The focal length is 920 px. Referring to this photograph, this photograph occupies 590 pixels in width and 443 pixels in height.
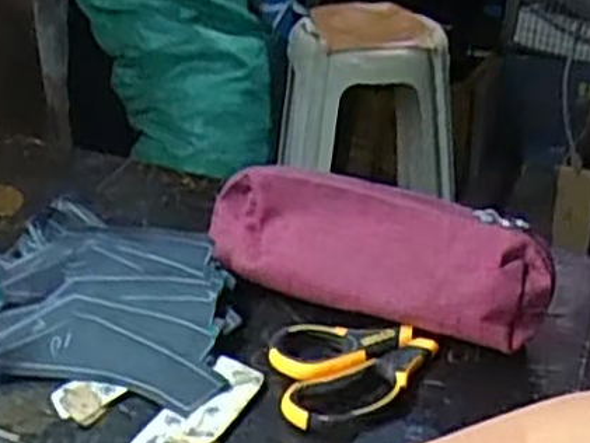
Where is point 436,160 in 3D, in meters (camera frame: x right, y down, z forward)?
(0.298, -0.128, 1.930)

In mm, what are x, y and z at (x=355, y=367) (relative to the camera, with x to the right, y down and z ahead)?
(35, 85, 544)

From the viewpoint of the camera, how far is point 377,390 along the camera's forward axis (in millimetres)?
538

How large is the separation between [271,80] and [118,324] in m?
1.531

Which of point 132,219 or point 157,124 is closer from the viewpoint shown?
point 132,219

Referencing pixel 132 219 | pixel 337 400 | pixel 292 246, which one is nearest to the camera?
pixel 337 400

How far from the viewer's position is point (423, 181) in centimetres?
201.5

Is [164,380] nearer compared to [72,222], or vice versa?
[164,380]

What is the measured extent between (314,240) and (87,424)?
182 millimetres

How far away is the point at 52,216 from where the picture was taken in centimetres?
63.9

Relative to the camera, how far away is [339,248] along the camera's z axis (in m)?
0.604

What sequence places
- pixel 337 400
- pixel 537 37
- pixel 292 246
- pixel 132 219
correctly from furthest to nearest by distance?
pixel 537 37 → pixel 132 219 → pixel 292 246 → pixel 337 400

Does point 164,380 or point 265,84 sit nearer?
point 164,380

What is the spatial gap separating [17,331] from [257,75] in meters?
1.488

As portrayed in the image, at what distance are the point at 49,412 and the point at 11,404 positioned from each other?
0.024m

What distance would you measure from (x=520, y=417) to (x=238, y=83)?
1667mm

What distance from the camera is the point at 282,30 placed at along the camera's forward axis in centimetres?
212.3

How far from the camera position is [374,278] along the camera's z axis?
1.916 ft

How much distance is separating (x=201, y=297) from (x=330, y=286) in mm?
82

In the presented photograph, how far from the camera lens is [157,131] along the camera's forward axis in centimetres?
197.8

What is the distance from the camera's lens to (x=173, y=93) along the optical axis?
1.936 metres

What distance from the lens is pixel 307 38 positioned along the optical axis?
1.615 m

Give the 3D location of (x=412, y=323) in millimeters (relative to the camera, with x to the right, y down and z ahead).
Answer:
(73, 63, 572)
